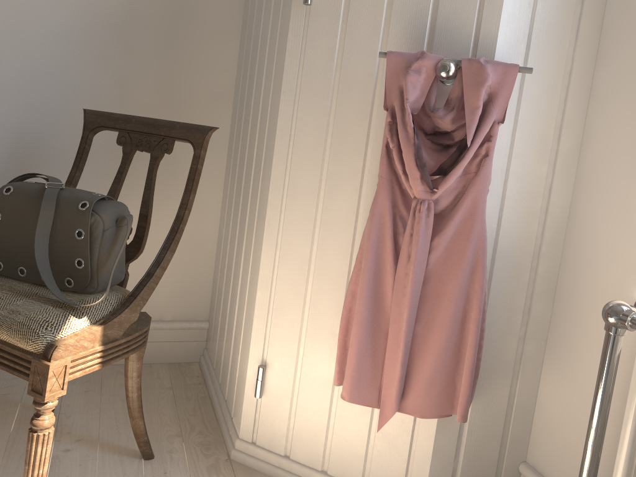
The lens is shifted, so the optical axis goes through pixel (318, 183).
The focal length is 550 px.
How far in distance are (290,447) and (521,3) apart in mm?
1227

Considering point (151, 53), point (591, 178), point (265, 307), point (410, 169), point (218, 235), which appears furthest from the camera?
point (218, 235)

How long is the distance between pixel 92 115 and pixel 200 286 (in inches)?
29.9

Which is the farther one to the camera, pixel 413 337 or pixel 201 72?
pixel 201 72

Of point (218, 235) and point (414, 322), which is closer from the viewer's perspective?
point (414, 322)

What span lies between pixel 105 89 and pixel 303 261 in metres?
0.95

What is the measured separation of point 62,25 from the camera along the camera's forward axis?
5.77 ft

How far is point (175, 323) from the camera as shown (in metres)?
2.00

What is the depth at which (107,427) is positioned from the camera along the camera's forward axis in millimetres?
1566

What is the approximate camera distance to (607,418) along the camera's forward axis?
3.54 ft

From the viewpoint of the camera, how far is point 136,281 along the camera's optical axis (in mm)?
1949

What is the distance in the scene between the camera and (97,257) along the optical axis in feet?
3.98

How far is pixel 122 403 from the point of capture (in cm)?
170

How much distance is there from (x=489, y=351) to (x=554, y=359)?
0.17 m

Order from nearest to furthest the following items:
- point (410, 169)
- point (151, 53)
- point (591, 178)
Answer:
point (410, 169) → point (591, 178) → point (151, 53)

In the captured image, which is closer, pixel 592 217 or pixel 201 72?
pixel 592 217

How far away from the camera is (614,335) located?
1061 mm

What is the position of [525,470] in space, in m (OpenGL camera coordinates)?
(0.51, -0.71, -1.36)

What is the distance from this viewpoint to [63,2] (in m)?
1.75

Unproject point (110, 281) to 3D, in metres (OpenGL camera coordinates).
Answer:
(-0.45, -0.21, -1.19)

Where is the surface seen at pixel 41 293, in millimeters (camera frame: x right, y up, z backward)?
(-607, -242, -1203)

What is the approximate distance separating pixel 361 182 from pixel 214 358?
95 cm

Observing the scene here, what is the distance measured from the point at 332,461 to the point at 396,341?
0.40 m
